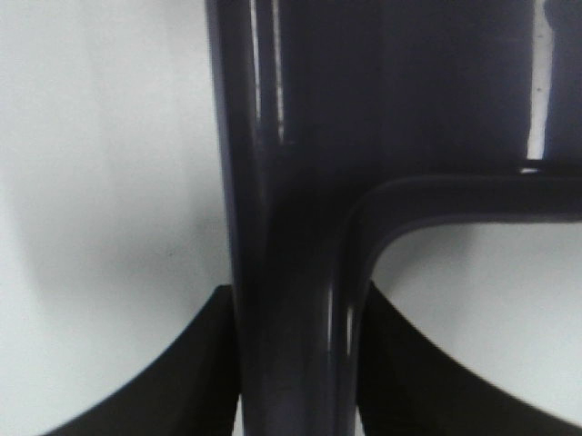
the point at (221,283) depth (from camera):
120 mm
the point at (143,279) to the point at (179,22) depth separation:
21 mm
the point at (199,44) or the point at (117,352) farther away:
The point at (117,352)
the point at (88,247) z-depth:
115 mm
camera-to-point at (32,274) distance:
117 mm
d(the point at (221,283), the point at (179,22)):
65 mm
